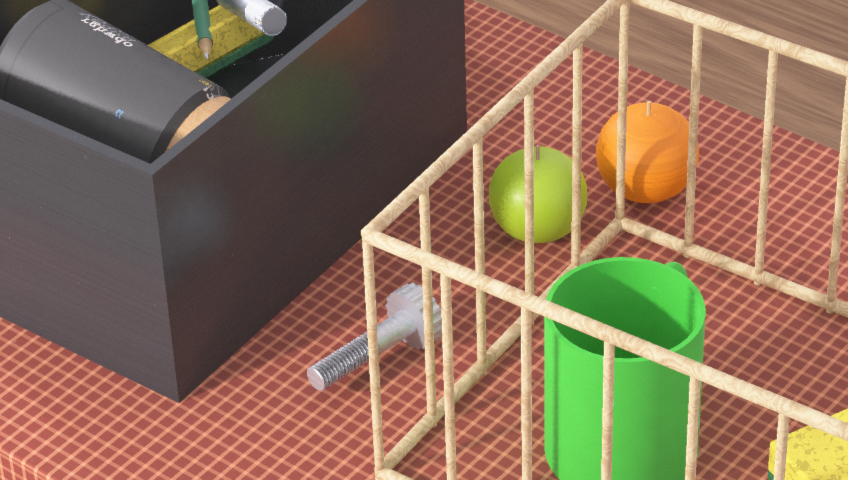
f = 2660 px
Q: What's the range from the camera to the jar located at (102,81) (feet)? Leave out the unit.
A: 5.1
Q: how far away is the bolt located at (389,335) from the camera in this shot
In feet, please. Leave out the unit.
A: 5.1
Q: Now find how far the point at (731,429) is from the jar located at (102,81). In feet, please. Leave out the unit.
A: 1.4
Q: Depth estimate for the point at (514,155), please. In feet, please. Leave out the unit.
A: 5.4
Q: distance from the bolt located at (389,335) to the mug located at (639,383) (feet)? Leave out the unit.
A: 0.6
